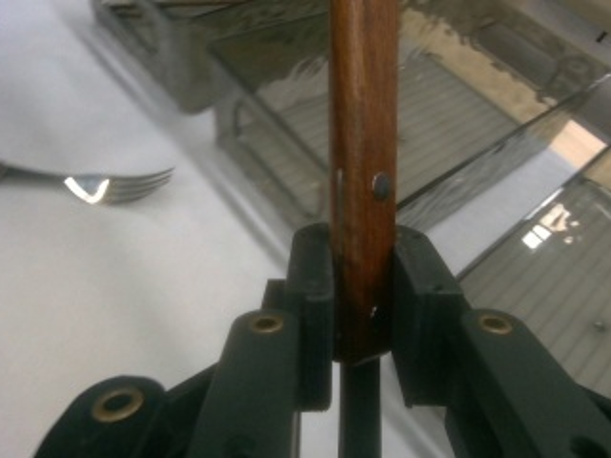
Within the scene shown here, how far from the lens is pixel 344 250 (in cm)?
8.0

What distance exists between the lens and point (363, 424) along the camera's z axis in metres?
0.081

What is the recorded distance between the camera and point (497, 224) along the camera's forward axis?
30.2 centimetres

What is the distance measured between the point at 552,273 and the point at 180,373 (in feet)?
0.830

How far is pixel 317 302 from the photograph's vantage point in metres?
0.068

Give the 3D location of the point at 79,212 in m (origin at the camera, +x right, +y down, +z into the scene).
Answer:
(-0.139, -0.010, 0.259)

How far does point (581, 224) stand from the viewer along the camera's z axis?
316 millimetres

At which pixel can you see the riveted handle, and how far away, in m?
[363,123], 0.074 m

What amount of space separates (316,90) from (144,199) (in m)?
0.166

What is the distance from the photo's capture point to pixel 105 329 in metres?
0.222

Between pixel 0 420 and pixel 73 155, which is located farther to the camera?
pixel 73 155

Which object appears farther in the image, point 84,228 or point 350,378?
point 84,228

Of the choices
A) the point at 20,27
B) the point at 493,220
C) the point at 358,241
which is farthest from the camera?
the point at 20,27

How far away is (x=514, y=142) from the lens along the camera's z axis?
0.854 feet

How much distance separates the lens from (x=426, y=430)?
0.215m

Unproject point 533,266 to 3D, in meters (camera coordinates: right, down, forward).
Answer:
(0.161, 0.026, 0.287)

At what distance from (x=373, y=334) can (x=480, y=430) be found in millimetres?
29
